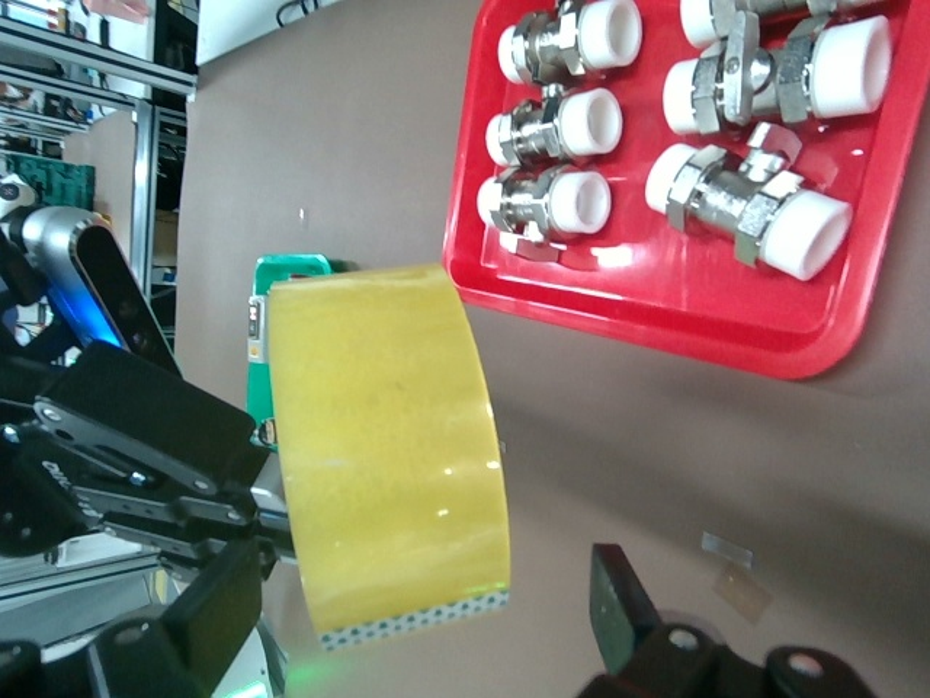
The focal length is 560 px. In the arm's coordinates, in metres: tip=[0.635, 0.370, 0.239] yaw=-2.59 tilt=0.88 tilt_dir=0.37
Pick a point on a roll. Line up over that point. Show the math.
Roll: at (388, 466)
Going straight down, the gripper lands at: (467, 545)
Offset right in the image ≈ -0.011 m
Offset up in the image ≈ 0.027 m
Image right, in the arm's axes = (cos(yaw), sin(yaw)) = (cos(-2.59), sin(-2.59)) = (-0.852, -0.524)
Image up, in the arm's axes = (-sin(yaw), cos(yaw)) = (0.524, -0.852)
Move = offset right · image right + offset up · image up = -0.011 · (-0.852, -0.524) + 0.027 · (0.524, -0.852) = (0.024, -0.017) m
Goal = tip + move = (0.635, 0.370) + (0.024, -0.017) = (0.659, 0.353) m
Distance to move = √(0.024² + (-0.017)²) = 0.029 m
Lined up before the move (within 0.02 m)? 0.029 ≥ 0.02, so no
